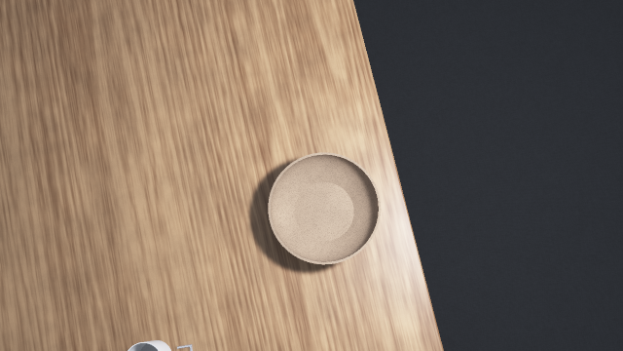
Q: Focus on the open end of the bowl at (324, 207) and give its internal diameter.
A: 15.4 centimetres
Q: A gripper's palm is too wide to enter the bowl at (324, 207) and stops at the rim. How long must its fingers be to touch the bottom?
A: 4.2 centimetres
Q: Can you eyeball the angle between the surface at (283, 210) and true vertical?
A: 49 degrees
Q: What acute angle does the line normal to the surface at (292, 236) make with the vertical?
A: 42 degrees
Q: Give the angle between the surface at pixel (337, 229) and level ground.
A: 0 degrees
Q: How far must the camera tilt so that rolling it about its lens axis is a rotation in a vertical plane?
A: 79 degrees
